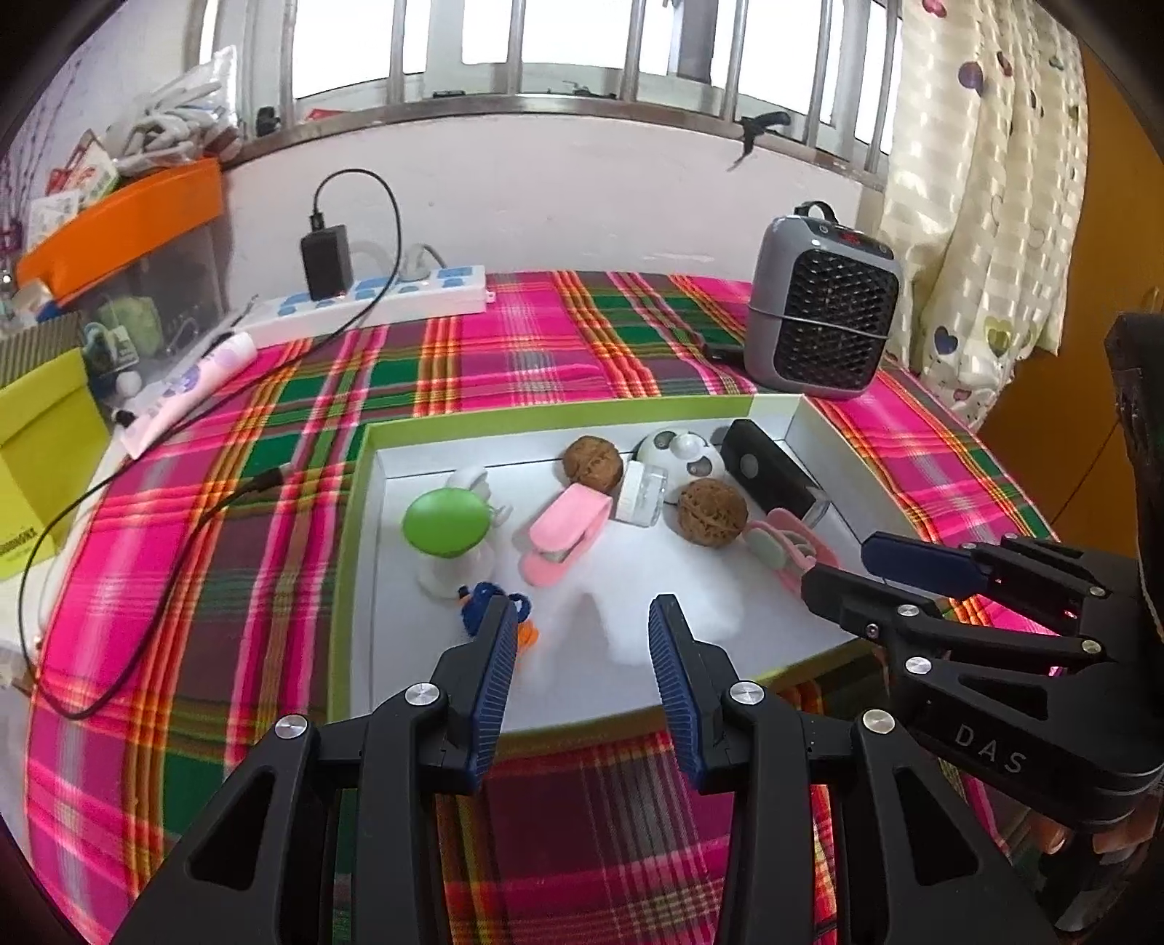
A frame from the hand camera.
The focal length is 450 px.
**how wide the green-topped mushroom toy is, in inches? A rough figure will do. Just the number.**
1

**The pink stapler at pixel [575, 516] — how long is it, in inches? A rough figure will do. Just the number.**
2

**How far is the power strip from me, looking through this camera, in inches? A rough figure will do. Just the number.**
14

